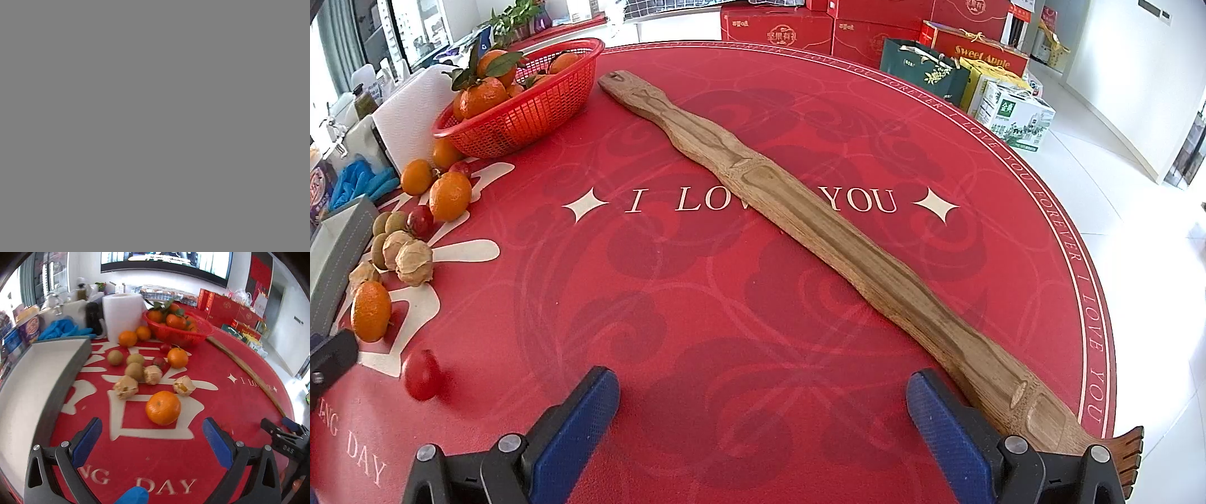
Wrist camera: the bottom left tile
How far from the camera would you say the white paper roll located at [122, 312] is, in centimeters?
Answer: around 18.7cm
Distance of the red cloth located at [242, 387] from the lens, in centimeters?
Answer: around 18.4cm
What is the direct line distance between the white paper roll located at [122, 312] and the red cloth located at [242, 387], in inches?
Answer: around 10.7in
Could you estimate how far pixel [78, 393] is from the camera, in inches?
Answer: around 5.8in
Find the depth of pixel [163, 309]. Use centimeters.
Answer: around 21.9cm
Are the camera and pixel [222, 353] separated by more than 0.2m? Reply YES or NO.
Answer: YES
